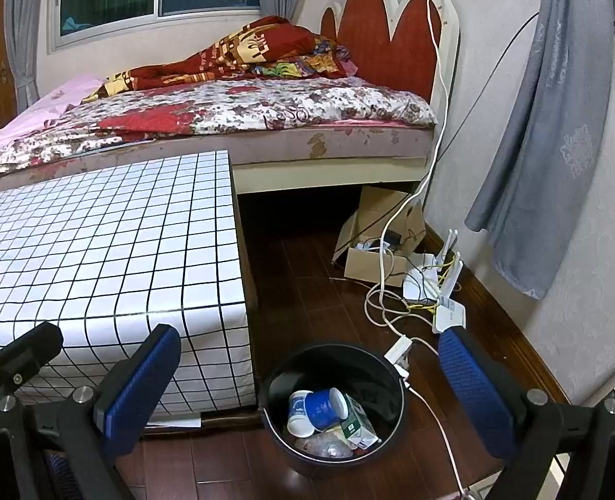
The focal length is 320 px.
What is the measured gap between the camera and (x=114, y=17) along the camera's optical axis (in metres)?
1.435

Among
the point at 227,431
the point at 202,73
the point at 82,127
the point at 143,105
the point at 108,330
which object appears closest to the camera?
the point at 108,330

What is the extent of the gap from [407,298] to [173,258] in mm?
746

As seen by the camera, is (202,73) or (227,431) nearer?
(227,431)

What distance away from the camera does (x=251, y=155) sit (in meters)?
0.855

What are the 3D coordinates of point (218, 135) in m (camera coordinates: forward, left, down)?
(0.787, 0.242, -0.308)

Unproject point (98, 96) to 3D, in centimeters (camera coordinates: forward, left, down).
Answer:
(119.8, 106.8, -76.8)

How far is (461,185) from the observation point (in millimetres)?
969

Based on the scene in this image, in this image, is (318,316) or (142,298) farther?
(318,316)

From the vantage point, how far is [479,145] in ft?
2.770

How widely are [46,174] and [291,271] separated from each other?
867 millimetres

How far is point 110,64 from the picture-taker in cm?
158.3

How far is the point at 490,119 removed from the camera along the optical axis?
0.773 meters

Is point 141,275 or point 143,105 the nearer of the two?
point 141,275

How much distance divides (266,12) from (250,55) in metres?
0.700

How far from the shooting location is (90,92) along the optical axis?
48.20 inches

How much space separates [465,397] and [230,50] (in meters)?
1.828

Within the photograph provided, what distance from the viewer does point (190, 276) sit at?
391 millimetres

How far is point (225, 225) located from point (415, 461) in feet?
2.110

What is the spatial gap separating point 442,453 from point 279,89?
1.295m

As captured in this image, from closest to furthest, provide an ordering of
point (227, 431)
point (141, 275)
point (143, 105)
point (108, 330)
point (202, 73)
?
1. point (108, 330)
2. point (141, 275)
3. point (227, 431)
4. point (143, 105)
5. point (202, 73)

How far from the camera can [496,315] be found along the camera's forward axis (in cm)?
85.0

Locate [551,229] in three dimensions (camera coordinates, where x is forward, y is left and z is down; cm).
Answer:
(49.1, -48.8, -3.5)
